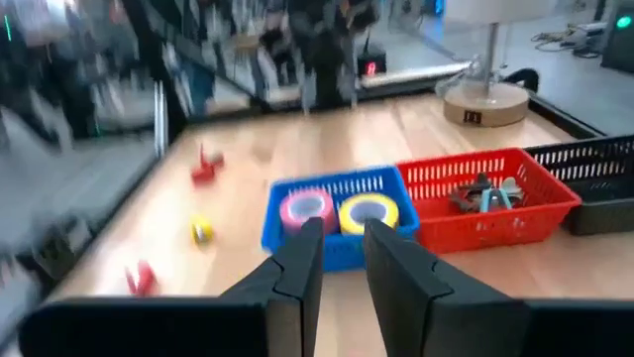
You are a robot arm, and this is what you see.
* **closest to lens, pixel (530, 80) or pixel (360, 305):** pixel (360, 305)
* **pixel (242, 134) vs pixel (560, 99) nearer camera:** pixel (242, 134)
* **depth at pixel (31, 78) (cm):** 69.9
